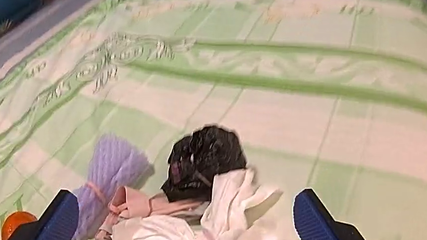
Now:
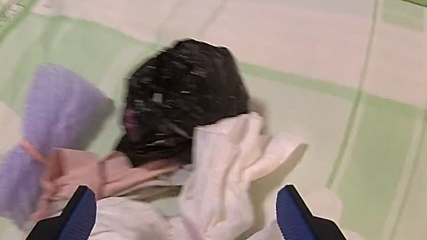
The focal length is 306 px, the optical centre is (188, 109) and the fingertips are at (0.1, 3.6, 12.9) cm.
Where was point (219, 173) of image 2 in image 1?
[227, 201]
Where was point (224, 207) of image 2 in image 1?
[229, 221]
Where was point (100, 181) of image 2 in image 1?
[149, 209]
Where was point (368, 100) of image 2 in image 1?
[322, 163]
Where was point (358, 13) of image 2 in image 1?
[322, 109]
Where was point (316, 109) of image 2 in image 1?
[288, 169]
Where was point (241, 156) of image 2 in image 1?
[240, 192]
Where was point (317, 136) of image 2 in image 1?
[288, 185]
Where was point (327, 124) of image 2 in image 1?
[295, 178]
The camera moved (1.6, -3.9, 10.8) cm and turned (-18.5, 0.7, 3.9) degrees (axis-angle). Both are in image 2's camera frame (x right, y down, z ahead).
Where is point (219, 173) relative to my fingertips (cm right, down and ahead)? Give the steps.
Match in image 1: (227, 201)
Lens distortion: small
With the camera's turn undone = (227, 201) rotated by (18.5, -0.7, -3.9) degrees = (224, 97)
Parallax in y = 97 - 173 = -76 px
Pixels from centre = 97 - 109 = -12 px
Depth = (focal length × move down - pixels from centre × move ahead) / parallax = (306 × (-3.9) - (-12) × 10.8) / (-76) = (-1193.4 - (-129.6)) / (-76) = -1063.8 / (-76) = 14.0 cm
Right of the camera = (x - centre x) × depth / focal length = (219 - 188) × 14.0 / 306 = 1.4 cm
Down from the camera = (y - centre y) × depth / focal length = (173 - 109) × 14.0 / 306 = 2.9 cm
Offset = (right, down, depth) - fingertips = (1.4, 2.9, 14.0) - (0.1, 3.6, 12.9) = (1.3, -0.7, 1.1) cm
If I closed now, would that point be between the fingertips? maybe
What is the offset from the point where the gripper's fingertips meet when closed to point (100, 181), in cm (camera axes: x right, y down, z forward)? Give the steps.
Match in image 1: (149, 209)
Lens distortion: small
With the camera's turn undone = (149, 209) rotated by (18.5, -0.7, -3.9) degrees = (151, 109)
Parallax in y = 109 - 181 = -72 px
Pixels from centre = 109 - 109 = 0 px
Depth = (focal length × move down - pixels from centre × move ahead) / parallax = (306 × (-3.9) - 0 × 10.8) / (-72) = (-1193.4 - 0) / (-72) = -1193.4 / (-72) = 16.6 cm
Right of the camera ≈ -5.0 cm
Down from the camera ≈ 4.1 cm
Offset = (right, down, depth) - fingertips = (-5.0, 4.1, 16.6) - (0.1, 3.6, 12.9) = (-5.1, 0.5, 3.7) cm
If I closed now, would that point be between the fingertips? no
